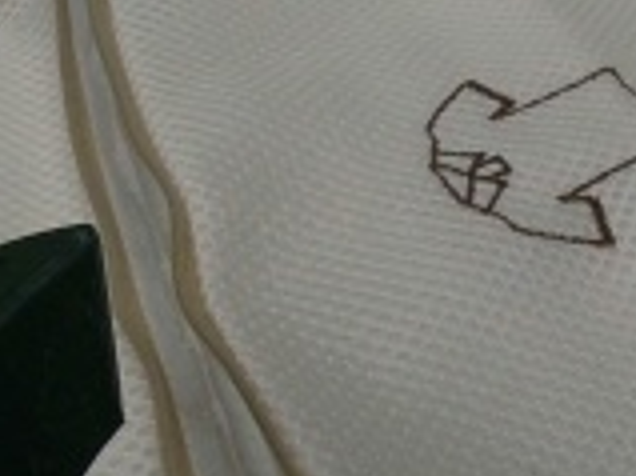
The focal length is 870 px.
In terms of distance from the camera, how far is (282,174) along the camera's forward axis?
0.217 m

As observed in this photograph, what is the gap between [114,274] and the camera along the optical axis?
202mm

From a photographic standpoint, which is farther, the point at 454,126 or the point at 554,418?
the point at 454,126

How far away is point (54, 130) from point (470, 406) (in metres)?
0.130

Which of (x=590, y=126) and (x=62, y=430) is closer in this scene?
(x=62, y=430)

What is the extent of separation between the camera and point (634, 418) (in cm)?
16.6

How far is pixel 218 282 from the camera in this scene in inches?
7.72

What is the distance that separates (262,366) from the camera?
0.597 ft

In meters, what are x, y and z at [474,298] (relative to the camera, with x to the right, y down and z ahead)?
(0.035, 0.013, 0.189)

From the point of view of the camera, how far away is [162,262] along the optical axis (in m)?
0.201

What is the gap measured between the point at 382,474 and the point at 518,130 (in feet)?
0.325

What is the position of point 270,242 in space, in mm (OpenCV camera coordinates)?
(-10, 1, 203)

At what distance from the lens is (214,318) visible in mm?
190

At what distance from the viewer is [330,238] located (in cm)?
20.3

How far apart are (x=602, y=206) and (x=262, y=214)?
0.264 feet

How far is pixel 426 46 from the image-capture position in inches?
9.68

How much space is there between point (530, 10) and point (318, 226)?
10.3 cm

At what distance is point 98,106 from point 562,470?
0.488ft

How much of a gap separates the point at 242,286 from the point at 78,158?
60 millimetres

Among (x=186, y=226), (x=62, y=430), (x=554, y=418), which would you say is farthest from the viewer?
(x=186, y=226)

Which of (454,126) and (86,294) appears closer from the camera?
(86,294)

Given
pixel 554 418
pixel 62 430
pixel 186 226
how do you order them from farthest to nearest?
1. pixel 186 226
2. pixel 554 418
3. pixel 62 430

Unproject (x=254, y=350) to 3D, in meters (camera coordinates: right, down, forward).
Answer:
(-0.012, 0.023, 0.185)
